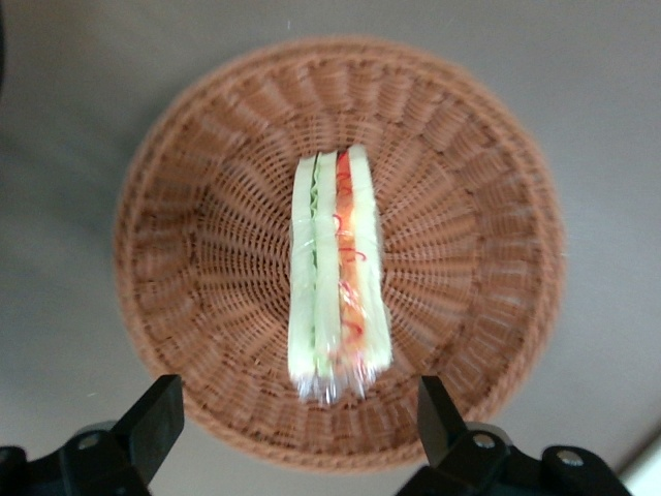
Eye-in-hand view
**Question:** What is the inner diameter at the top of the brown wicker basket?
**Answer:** 27.2 centimeters

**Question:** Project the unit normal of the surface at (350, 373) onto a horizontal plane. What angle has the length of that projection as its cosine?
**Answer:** 86 degrees

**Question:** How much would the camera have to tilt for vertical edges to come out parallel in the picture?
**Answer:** 79 degrees

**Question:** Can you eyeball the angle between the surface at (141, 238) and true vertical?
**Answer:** 34 degrees

